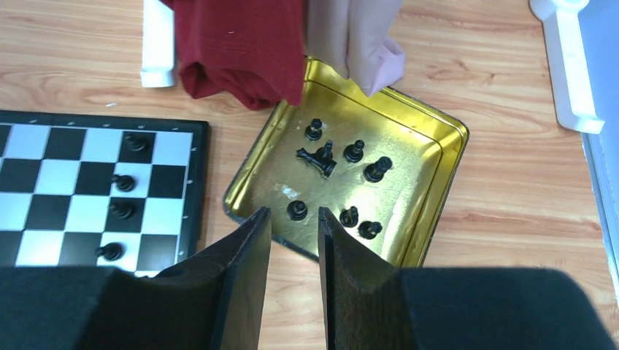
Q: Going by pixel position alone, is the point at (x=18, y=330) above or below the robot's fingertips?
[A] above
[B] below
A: B
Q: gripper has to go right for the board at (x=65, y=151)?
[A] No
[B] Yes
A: A
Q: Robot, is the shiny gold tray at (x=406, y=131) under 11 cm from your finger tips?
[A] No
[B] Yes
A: A
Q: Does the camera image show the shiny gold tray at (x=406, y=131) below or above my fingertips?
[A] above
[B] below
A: A
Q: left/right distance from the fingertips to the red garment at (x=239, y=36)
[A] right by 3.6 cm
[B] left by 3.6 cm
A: B
